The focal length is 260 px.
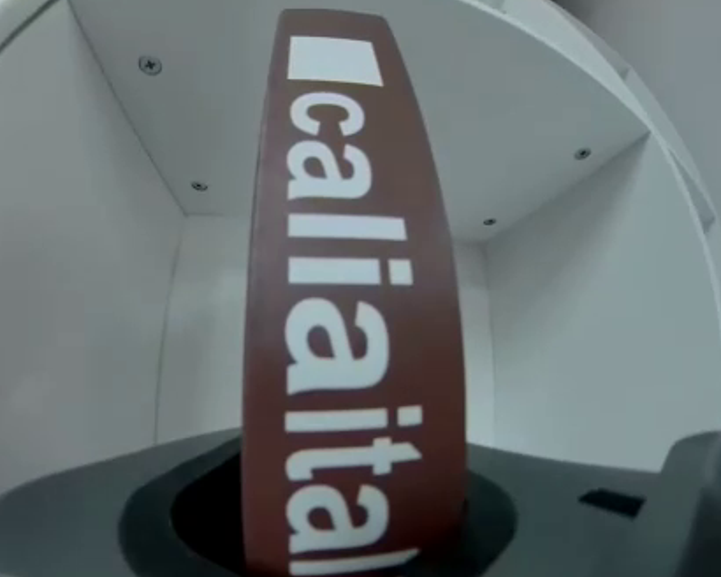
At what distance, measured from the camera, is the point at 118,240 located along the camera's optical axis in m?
0.134

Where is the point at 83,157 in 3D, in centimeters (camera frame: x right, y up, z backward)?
(-14.6, 7.4, -8.7)

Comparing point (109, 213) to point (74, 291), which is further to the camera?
point (109, 213)

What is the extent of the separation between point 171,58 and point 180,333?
9.03 inches

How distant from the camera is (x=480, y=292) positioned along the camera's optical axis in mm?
337

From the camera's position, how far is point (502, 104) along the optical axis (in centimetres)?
14.4

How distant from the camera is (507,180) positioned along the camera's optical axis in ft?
0.716

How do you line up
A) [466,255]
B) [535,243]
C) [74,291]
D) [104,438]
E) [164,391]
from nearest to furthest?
[74,291] < [104,438] < [164,391] < [535,243] < [466,255]

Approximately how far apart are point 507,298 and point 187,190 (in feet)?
1.212

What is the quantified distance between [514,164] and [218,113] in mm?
225

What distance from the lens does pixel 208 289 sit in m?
0.240

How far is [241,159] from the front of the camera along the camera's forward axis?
18.1 cm

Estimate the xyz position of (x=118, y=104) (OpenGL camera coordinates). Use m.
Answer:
(-0.146, 0.120, -0.104)

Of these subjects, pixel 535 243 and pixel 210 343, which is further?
pixel 535 243

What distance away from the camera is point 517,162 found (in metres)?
0.195

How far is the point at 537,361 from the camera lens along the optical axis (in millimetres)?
261

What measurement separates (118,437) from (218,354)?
11.7 centimetres

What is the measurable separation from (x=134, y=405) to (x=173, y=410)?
0.048m

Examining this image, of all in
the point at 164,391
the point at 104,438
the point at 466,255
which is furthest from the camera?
the point at 466,255

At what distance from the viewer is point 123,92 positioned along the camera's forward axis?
9.9 centimetres

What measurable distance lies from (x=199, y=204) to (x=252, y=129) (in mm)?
121

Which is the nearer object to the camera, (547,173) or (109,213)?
(109,213)

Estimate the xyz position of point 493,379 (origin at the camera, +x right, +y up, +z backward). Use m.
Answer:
(0.168, -0.111, -0.315)
